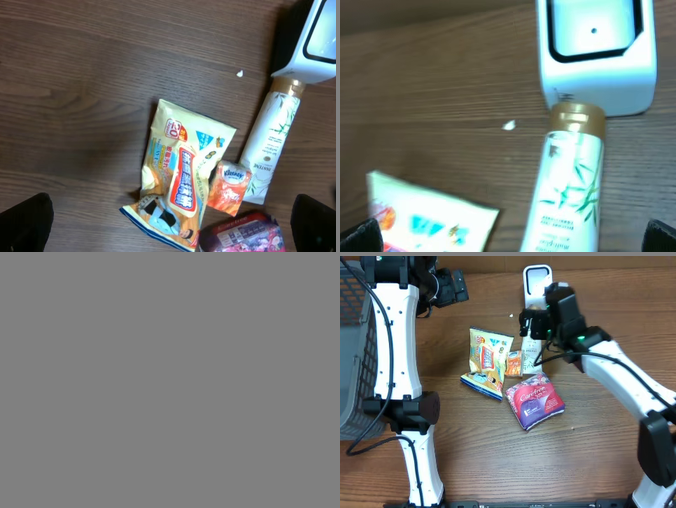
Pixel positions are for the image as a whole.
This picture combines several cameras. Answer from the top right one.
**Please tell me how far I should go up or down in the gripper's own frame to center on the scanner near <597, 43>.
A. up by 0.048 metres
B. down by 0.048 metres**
A

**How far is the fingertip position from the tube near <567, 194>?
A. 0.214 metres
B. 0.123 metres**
B

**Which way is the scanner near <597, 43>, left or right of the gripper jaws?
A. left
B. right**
B

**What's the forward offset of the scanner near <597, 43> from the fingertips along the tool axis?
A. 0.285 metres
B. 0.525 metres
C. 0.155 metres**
C

